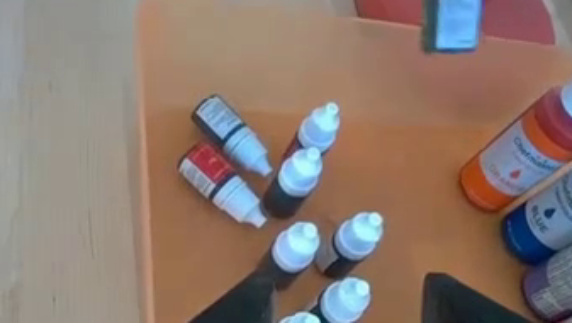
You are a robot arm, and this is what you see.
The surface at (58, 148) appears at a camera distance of 261 millimeters.
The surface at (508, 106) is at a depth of 351 millimeters.
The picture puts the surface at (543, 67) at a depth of 325 millimeters.
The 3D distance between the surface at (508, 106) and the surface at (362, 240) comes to 170 millimeters.
